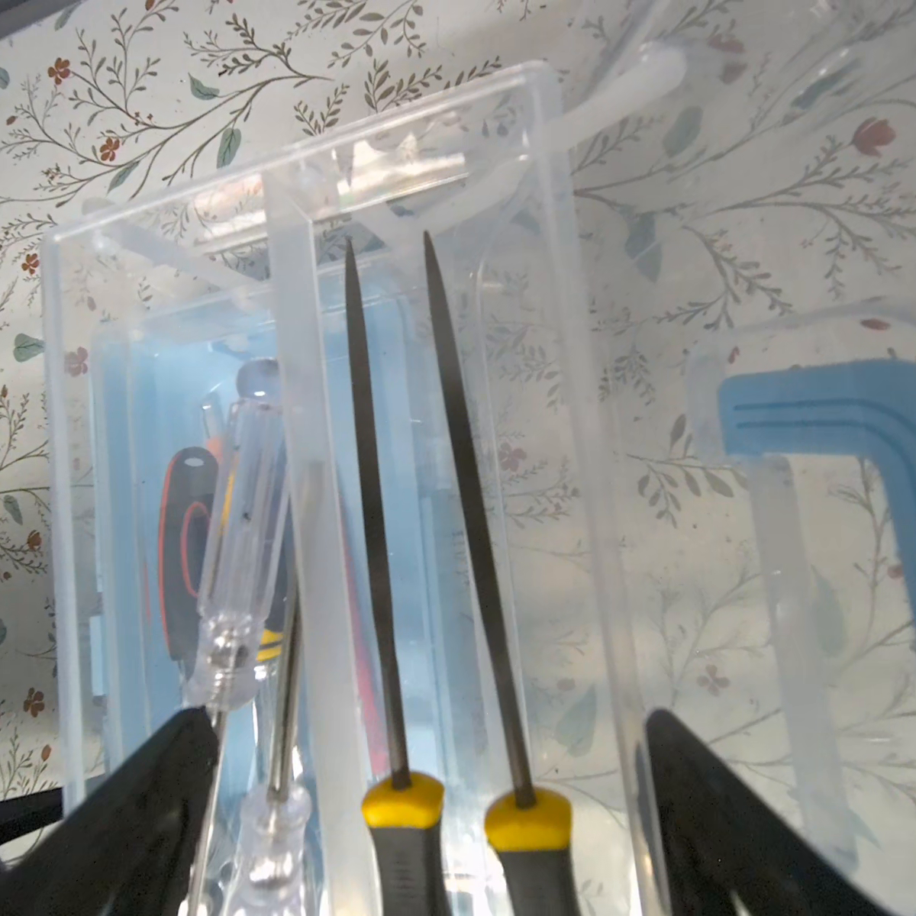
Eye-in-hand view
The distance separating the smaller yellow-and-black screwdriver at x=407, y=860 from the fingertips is 3.3 centimetres.
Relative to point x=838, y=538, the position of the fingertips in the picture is lower.
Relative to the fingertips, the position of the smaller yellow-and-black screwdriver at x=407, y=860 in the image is lower.
